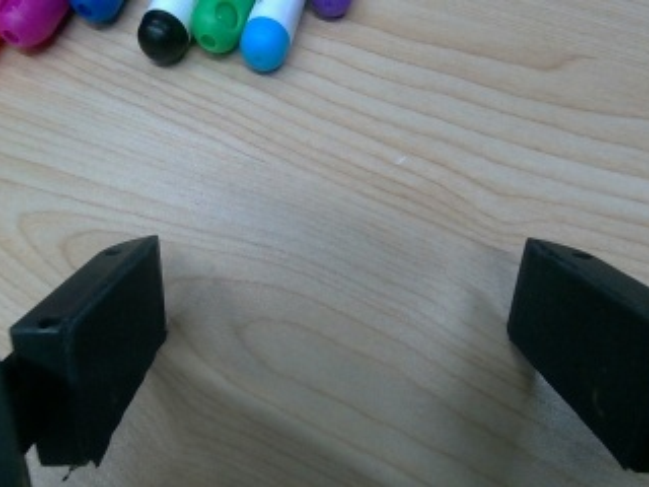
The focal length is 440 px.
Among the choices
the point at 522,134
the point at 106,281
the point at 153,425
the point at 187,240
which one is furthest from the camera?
the point at 522,134

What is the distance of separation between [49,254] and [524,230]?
0.123 meters

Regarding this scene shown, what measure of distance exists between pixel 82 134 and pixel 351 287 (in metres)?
0.091

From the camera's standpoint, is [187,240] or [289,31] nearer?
[187,240]

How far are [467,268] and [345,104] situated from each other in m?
0.061

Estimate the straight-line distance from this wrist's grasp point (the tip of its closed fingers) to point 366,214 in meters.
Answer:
0.018

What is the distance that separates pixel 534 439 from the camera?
9.5cm

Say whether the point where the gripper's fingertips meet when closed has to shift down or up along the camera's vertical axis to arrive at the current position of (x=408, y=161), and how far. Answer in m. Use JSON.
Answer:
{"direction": "up", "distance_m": 0.030}

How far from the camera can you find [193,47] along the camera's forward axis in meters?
0.143

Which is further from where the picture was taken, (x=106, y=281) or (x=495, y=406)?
(x=495, y=406)

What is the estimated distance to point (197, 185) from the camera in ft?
0.391

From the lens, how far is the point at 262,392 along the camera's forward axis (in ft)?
0.314

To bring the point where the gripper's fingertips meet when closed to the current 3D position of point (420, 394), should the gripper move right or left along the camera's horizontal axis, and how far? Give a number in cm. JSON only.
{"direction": "right", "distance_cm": 2.0}

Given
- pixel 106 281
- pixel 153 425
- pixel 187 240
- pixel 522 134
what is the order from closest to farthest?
pixel 106 281 → pixel 153 425 → pixel 187 240 → pixel 522 134

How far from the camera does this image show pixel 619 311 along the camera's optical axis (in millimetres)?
67

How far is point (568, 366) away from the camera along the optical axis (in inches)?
3.06

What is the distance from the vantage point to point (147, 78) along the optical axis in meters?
0.137

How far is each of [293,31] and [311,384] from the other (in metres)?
0.105

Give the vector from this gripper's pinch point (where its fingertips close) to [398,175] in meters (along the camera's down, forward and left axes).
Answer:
(-0.025, 0.011, -0.020)

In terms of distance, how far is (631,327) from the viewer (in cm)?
6.5

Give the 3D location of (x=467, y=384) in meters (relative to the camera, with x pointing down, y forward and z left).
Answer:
(0.031, 0.099, -0.031)

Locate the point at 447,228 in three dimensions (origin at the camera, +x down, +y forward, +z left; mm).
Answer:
(-4, 117, -32)

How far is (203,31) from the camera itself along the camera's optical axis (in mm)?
132

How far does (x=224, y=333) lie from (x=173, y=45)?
9.1 cm

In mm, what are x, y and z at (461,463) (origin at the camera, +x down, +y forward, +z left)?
(45, 92, -28)

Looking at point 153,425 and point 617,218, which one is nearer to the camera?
point 153,425

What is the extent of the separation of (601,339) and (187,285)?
84 millimetres
